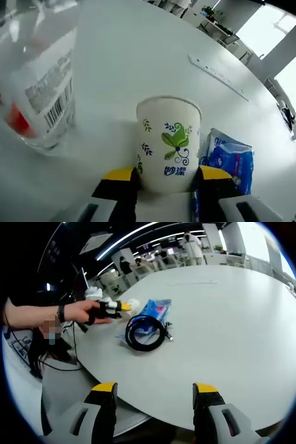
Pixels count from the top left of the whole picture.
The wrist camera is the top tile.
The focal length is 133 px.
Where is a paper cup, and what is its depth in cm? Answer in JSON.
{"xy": [169, 146], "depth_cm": 9.7}
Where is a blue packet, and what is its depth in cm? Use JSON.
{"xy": [233, 161], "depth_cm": 16.1}
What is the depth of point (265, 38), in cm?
251.5
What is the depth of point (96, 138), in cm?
12.4
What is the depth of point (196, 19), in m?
2.514
